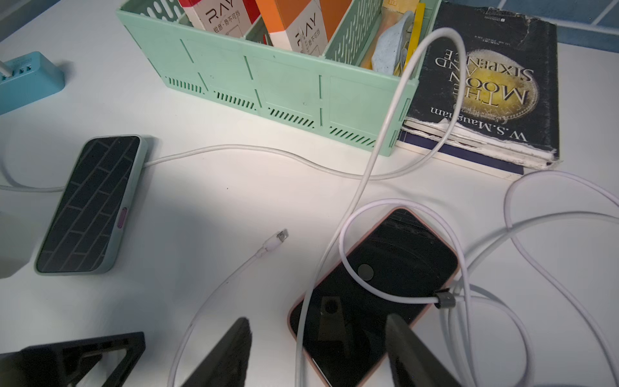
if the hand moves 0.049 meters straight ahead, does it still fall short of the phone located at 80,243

yes

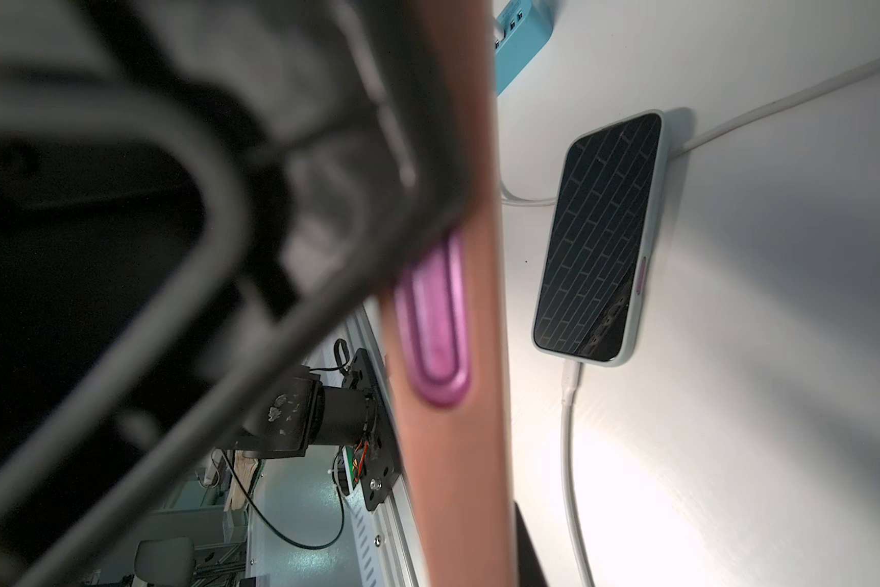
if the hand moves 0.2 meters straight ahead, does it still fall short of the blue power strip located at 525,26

yes

